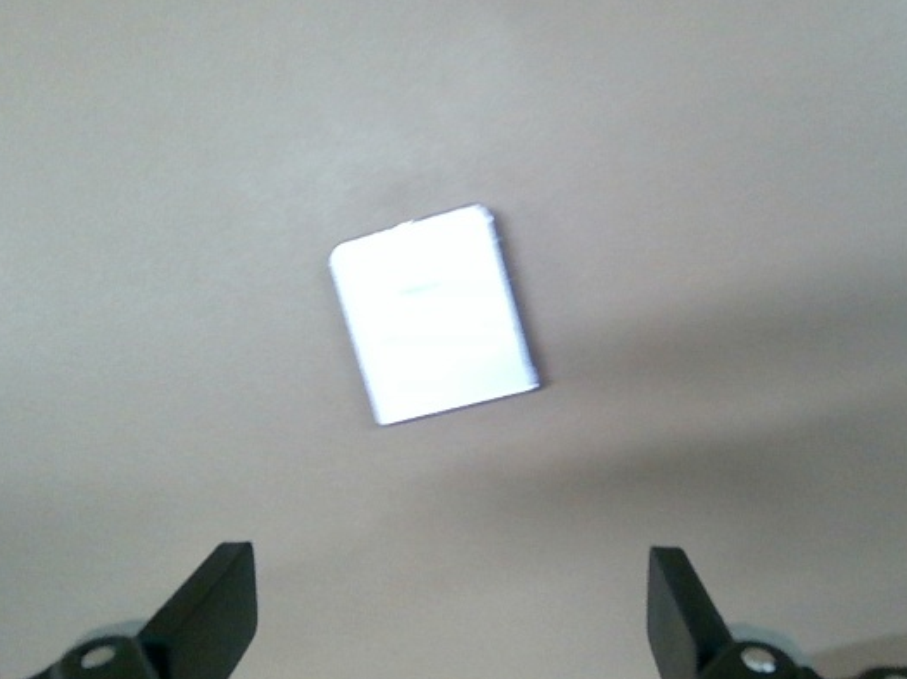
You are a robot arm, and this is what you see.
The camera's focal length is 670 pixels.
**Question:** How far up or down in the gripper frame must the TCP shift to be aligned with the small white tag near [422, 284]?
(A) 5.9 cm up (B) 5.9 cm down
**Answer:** A

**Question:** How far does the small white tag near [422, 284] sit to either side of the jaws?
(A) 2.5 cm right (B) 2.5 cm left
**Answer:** B

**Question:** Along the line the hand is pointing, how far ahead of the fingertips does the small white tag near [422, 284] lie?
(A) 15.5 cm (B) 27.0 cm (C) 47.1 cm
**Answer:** A

